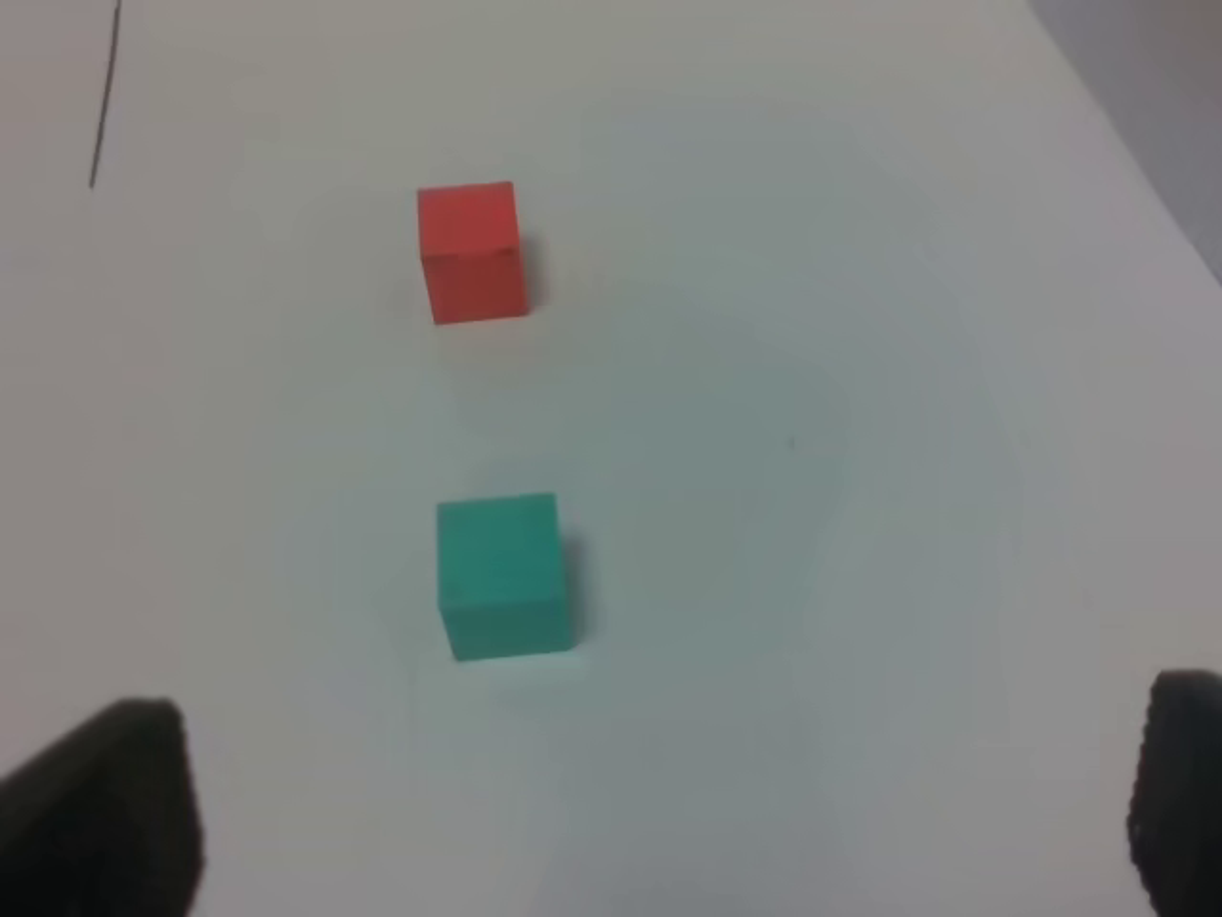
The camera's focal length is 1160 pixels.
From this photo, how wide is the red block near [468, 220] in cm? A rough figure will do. 4 centimetres.
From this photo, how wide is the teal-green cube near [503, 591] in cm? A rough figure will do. 4 centimetres.
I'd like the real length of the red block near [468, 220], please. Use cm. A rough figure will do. 5 centimetres.
